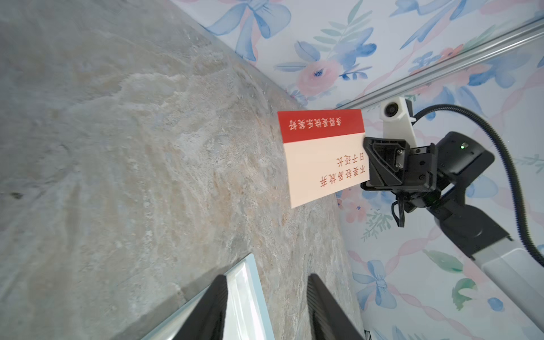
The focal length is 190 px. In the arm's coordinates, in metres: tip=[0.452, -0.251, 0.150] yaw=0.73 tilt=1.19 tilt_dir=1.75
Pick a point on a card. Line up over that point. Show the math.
Card: pixel (325, 155)
Where the gripper would land: (149, 277)
Gap right in the picture ≈ 0.105 m
Gap up in the picture ≈ 0.116 m
Picture right, in the arm's axes = (cos(yaw), sin(yaw)) = (cos(0.73), sin(0.73)) = (0.745, 0.667)
Picture up, in the arm's axes = (-sin(yaw), cos(yaw)) = (-0.667, 0.745)
Move = gap right · picture right + gap up · picture up = 0.105 · (0.745, 0.667) + 0.116 · (-0.667, 0.745) = (0.001, 0.156) m
Goal = tip + move = (0.452, -0.251) + (0.001, 0.156) = (0.453, -0.095) m
Length of the move = √(0.001² + 0.156²) = 0.156 m
Lined up already (within 0.02 m)? 0.156 ≥ 0.02, so no
